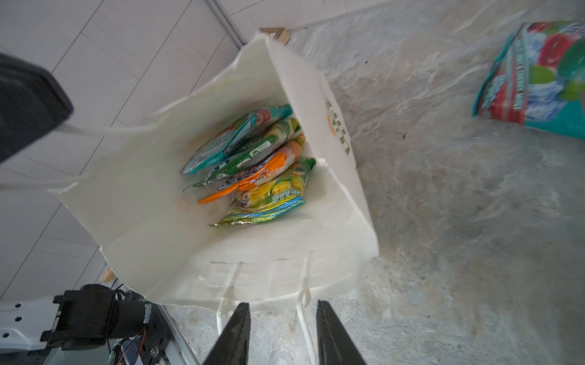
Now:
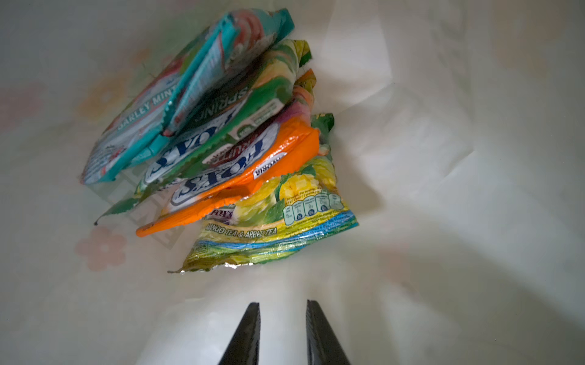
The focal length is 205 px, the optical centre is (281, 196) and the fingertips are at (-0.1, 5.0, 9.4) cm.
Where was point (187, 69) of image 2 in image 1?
[237, 129]
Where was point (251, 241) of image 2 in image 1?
[253, 212]
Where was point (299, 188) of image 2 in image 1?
[281, 187]
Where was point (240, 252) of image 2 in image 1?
[247, 217]
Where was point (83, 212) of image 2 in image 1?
[178, 187]
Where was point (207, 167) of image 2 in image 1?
[238, 170]
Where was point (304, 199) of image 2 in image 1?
[282, 191]
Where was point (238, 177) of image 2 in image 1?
[250, 177]
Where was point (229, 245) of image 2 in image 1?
[242, 214]
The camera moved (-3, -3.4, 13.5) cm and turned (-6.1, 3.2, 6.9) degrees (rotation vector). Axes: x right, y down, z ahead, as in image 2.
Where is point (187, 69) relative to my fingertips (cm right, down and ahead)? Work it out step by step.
In image 1: (237, 129)
Lens distortion: small
With the camera's turn undone = (237, 129) rotated by (6.1, -3.2, -6.9) degrees = (213, 110)
Shift in y = 110 - 69 = 41 px
Pixels from centre = 110 - 196 = -86 px
Depth = (focal length · move down - pixels from centre · move ahead) / shift = (205 · (-3.4) - (-86) · 13.5) / 41 = (-697 - (-1161)) / 41 = 464 / 41 = 11.3 cm
Right of the camera ≈ -5.2 cm
Down from the camera ≈ -6.5 cm
Offset = (right, down, depth) - fingertips = (-5.2, -6.5, 11.3) - (-0.1, 5.0, 9.4) = (-5.1, -11.5, 1.9) cm
Between the fingers? no
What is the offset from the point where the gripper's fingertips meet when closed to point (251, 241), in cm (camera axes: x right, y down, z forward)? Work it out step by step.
In image 1: (253, 212)
Lens distortion: small
With the camera's turn undone = (253, 212) rotated by (6.1, -3.2, -6.9) degrees = (242, 194)
Shift in y = 194 - 241 = -47 px
Pixels from centre = 194 - 196 = -2 px
Depth = (focal length · move down - pixels from centre · move ahead) / shift = (205 · (-3.4) - (-2) · 13.5) / (-47) = (-697 - (-27)) / (-47) = -670 / (-47) = 14.3 cm
Right of the camera ≈ -2.1 cm
Down from the camera ≈ 2.9 cm
Offset = (right, down, depth) - fingertips = (-2.1, 2.9, 14.3) - (-0.1, 5.0, 9.4) = (-2.0, -2.1, 4.9) cm
Between the fingers? no
